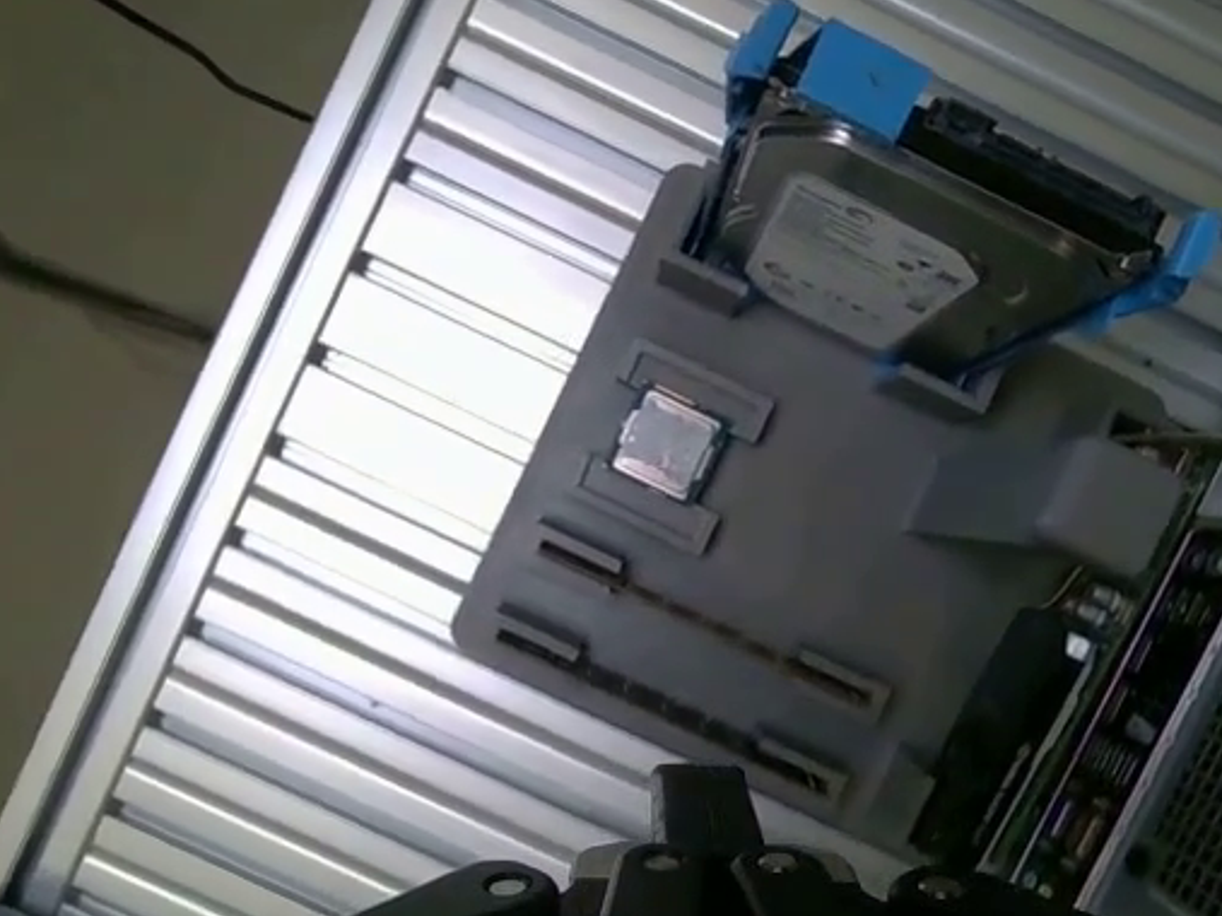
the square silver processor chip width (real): 36 mm.
